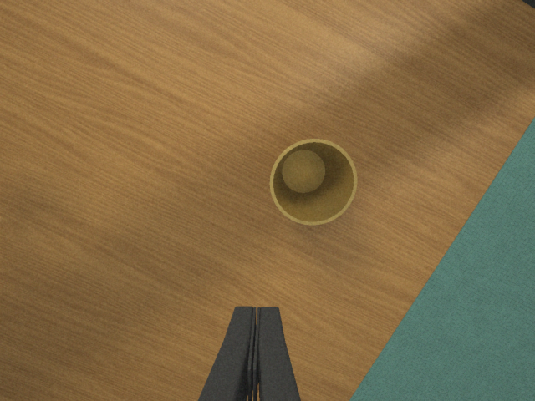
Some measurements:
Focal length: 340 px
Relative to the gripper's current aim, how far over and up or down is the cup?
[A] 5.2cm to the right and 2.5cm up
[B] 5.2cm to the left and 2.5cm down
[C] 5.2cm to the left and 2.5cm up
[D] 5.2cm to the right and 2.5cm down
A
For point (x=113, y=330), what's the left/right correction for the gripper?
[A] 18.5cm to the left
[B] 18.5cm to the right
A
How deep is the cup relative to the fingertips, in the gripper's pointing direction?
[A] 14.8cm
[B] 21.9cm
B
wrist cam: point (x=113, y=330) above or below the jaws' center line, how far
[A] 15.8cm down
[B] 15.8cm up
A
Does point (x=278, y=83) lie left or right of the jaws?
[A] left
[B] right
B
